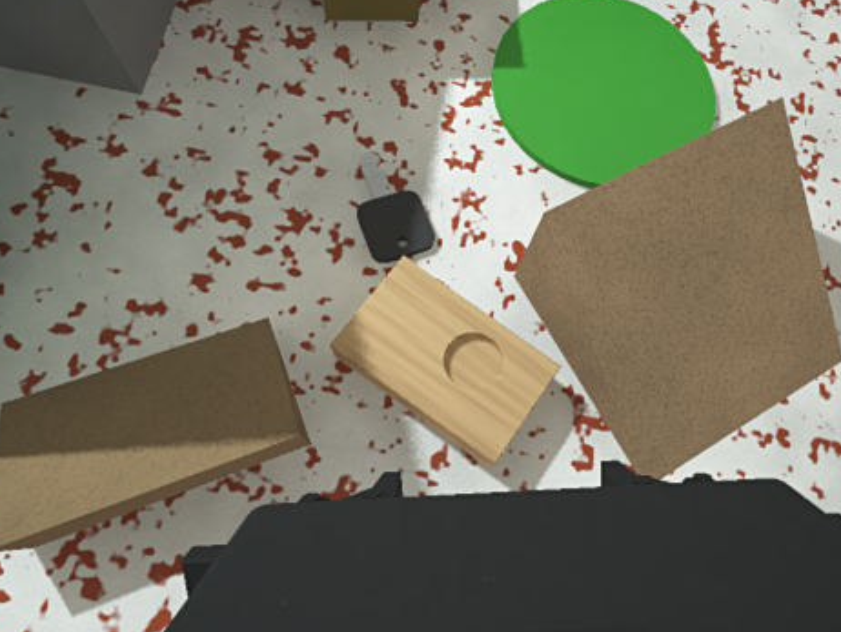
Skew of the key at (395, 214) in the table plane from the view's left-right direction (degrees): 70
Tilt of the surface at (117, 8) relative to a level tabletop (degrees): 90
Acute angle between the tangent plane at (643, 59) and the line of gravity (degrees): 90
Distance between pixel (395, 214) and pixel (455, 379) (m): 0.07
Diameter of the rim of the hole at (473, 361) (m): 0.02
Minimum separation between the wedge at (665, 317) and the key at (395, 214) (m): 0.03
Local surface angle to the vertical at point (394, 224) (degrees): 90
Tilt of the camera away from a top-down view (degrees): 20
